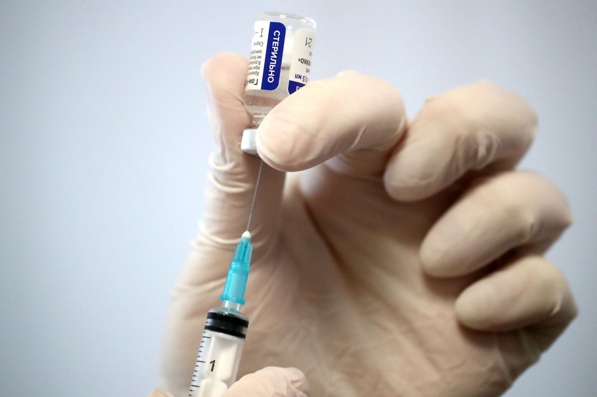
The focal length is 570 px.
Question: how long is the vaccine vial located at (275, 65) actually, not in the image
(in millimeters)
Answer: ~37 millimetres

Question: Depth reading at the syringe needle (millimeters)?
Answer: ~147 millimetres

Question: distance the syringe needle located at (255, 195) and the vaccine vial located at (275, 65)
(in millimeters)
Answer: ~33 millimetres

